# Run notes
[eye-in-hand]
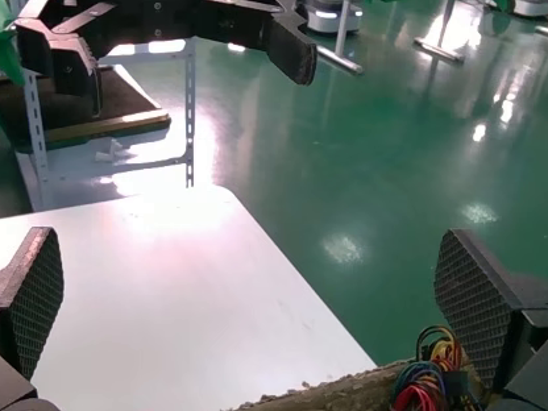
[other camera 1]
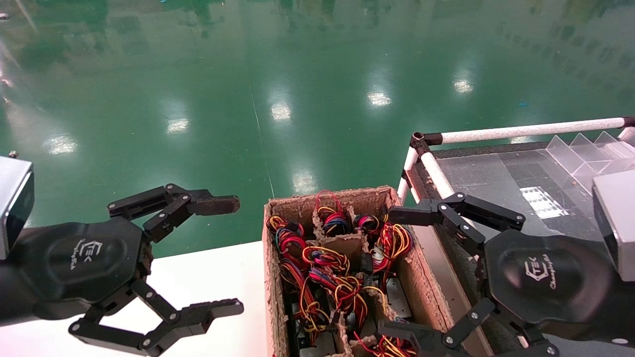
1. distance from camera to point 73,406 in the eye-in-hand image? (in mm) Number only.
597
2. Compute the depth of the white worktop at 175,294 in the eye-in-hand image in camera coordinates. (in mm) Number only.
768
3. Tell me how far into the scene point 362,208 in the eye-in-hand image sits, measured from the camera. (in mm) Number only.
1936
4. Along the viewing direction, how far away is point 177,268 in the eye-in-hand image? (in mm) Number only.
815
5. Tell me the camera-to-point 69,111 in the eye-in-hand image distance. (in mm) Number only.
1452
